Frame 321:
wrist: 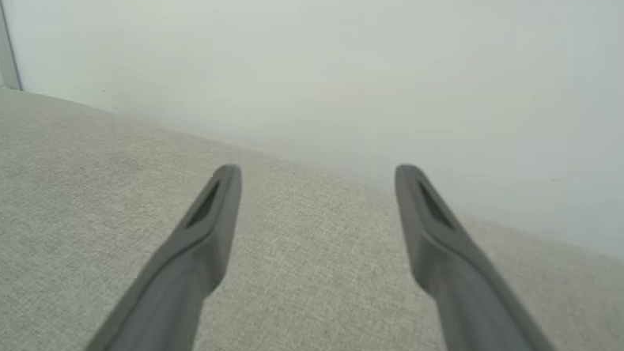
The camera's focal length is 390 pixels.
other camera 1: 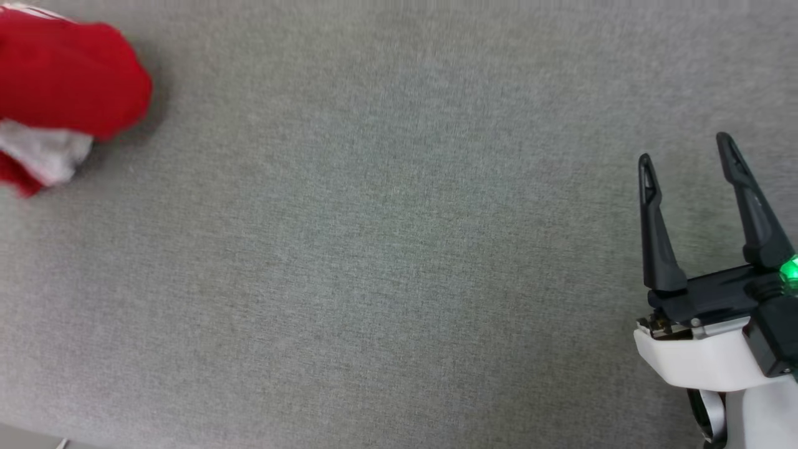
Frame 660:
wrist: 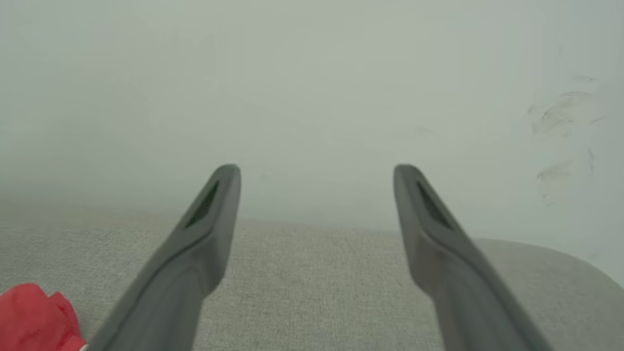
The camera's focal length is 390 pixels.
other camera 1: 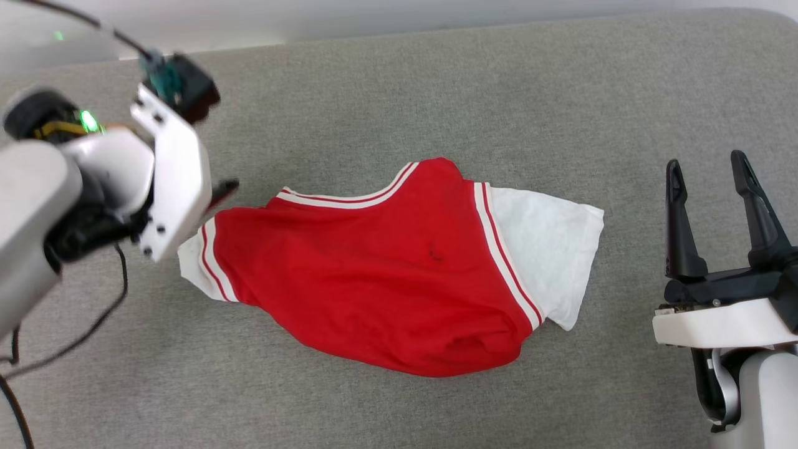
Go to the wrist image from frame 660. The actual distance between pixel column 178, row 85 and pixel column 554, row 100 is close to 54.7 cm.
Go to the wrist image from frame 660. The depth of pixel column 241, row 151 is 59.8 cm.
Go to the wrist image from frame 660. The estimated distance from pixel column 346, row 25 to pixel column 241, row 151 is 24.3 cm.
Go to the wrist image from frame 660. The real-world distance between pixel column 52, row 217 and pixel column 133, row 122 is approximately 21.8 cm.
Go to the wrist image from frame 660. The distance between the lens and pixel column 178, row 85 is 56.0 cm.
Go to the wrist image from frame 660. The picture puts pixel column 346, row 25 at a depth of 51.4 cm.
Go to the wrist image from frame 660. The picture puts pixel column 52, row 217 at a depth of 40.8 cm.
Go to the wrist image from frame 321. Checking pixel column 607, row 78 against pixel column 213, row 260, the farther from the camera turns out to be pixel column 607, row 78.
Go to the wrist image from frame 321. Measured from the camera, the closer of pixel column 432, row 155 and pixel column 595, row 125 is pixel column 595, row 125.
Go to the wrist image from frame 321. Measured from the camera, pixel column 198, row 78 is 62.3 cm away.
